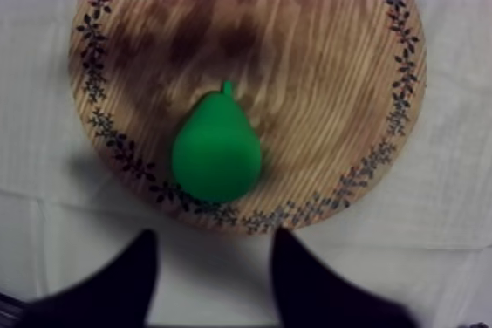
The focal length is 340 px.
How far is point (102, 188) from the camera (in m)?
0.28
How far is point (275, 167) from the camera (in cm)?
27.4
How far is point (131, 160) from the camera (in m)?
0.27
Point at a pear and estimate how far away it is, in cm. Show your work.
Location: (217, 152)
Edge pixels: (193, 111), (237, 199)
Apparent span = sqrt((237 - 193)^2 + (199 - 111)^2) = 98 px
True span: about 6.9 cm
Depth = focal length * true span / apparent span = 340 * 6.9 / 98 = 23.9 cm
